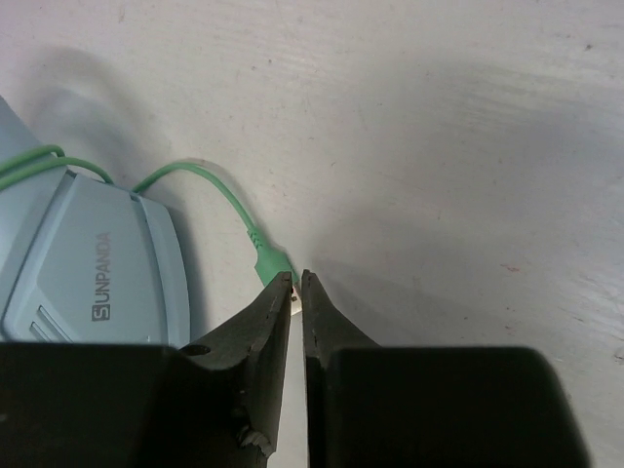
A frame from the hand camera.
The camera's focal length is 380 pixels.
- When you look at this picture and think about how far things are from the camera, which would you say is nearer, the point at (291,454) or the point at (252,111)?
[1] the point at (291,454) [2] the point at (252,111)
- 2
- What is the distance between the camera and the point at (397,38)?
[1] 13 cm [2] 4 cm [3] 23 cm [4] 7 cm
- 1
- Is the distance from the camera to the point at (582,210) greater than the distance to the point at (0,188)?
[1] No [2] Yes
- 1
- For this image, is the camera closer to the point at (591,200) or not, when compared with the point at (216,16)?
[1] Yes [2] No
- 1
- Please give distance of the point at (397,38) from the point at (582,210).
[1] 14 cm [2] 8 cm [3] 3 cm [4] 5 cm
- 2
